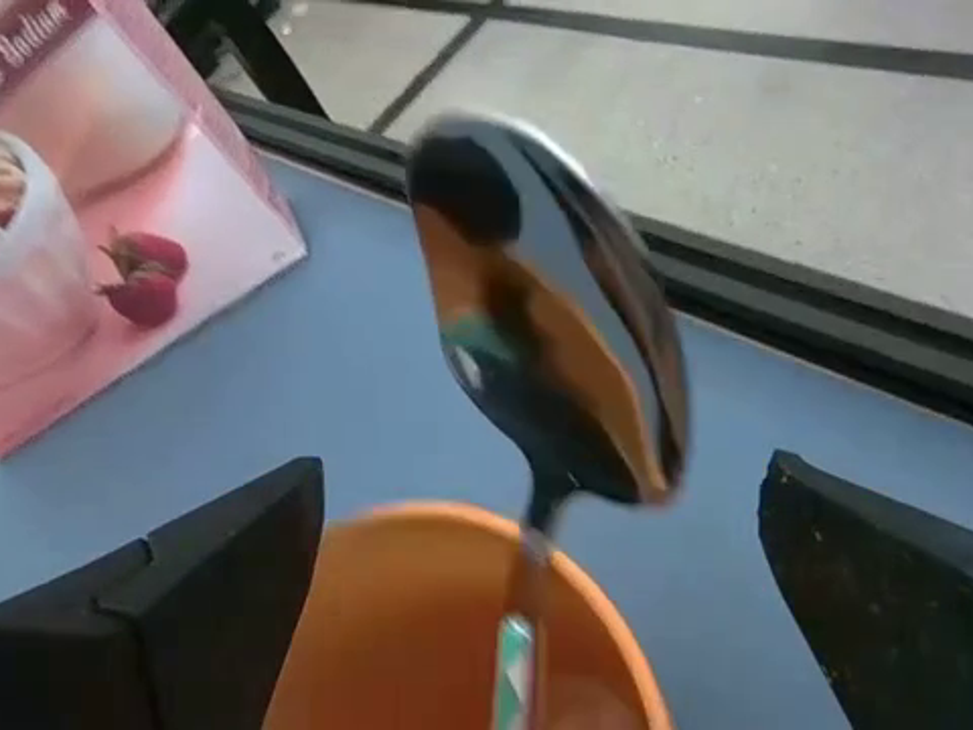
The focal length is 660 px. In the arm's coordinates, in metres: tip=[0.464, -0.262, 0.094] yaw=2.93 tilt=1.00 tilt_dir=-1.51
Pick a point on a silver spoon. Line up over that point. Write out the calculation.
Silver spoon: at (554, 305)
Where the gripper would land: (535, 477)
Offset right in the picture ≈ 0.017 m
Offset up in the picture ≈ -0.003 m
Picture right, in the arm's axes = (cos(yaw), sin(yaw)) = (cos(2.93), sin(2.93)) = (-0.978, 0.210)
Picture up, in the arm's axes = (-sin(yaw), cos(yaw)) = (-0.210, -0.978)
Move = offset right * picture right + offset up * picture up = 0.017 * (-0.978, 0.210) + (-0.003) * (-0.210, -0.978) = (-0.016, 0.007) m
New position = tip + move = (0.464, -0.262) + (-0.016, 0.007) = (0.448, -0.255) m
Distance to move = sqrt((-0.016)^2 + 0.007^2) = 0.017 m
Lined up before the move (within 0.02 m)? 0.017 < 0.02, so yes
